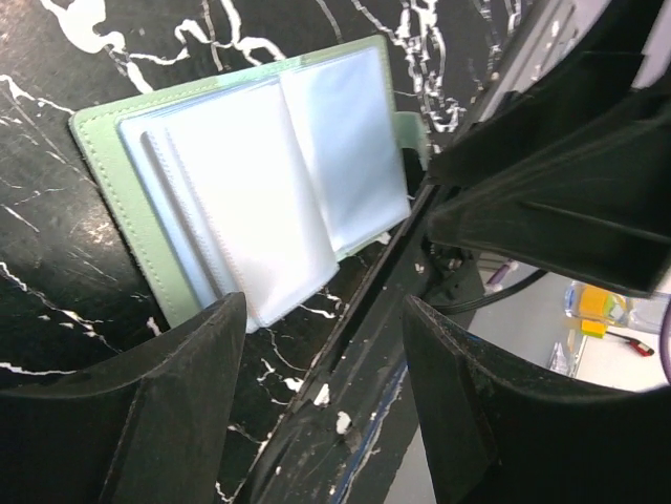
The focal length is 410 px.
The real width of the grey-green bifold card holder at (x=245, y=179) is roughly 108 millimeters.
